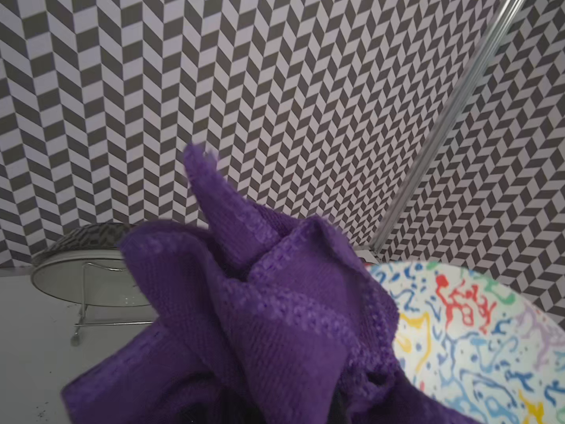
Prompt: Is the surface at (x=128, y=188) or is the surface at (x=270, y=148) the farther one from the camera? Answer in a sentence.
Response: That would be the surface at (x=270, y=148).

Prompt: Is the surface at (x=562, y=56) or is the surface at (x=12, y=134) the farther one from the camera? Answer in a sentence.
Response: That would be the surface at (x=562, y=56).

Prompt: Is the surface at (x=60, y=348) or is the surface at (x=56, y=262) the farther one from the camera? Answer in a sentence.
Response: That would be the surface at (x=60, y=348).

Prompt: How far does the surface at (x=36, y=227) lie from the point of view of this shot? A rough figure will do. Answer in a sentence.
Response: I'd say 42cm.

Prompt: Straight-line distance, the surface at (x=12, y=134) to the surface at (x=270, y=148)? A rough figure will do. Tell me briefly.
Response: Close to 39cm.

Prompt: How far are the surface at (x=36, y=227) and the surface at (x=60, y=348) from each other? A rough figure will do. Tell me briefly.
Response: Roughly 19cm in a straight line.

